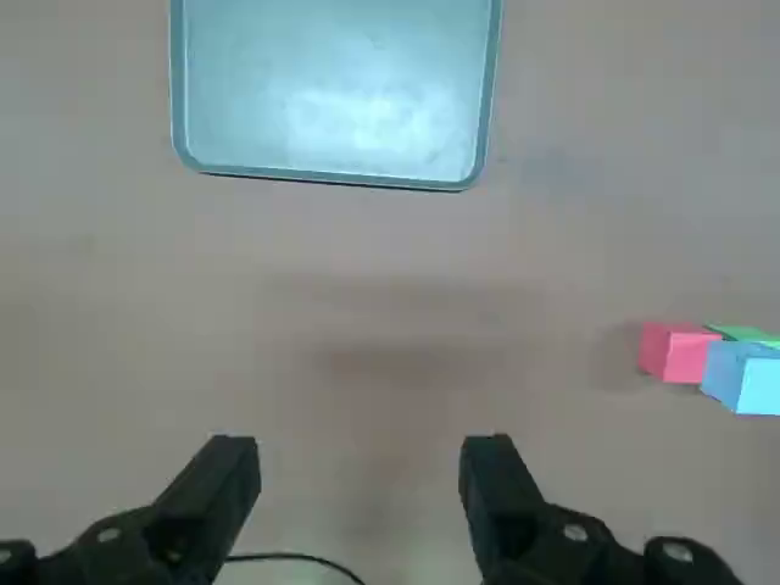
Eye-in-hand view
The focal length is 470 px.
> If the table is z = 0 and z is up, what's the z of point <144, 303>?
0.0 cm
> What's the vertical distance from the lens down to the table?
55.7 cm
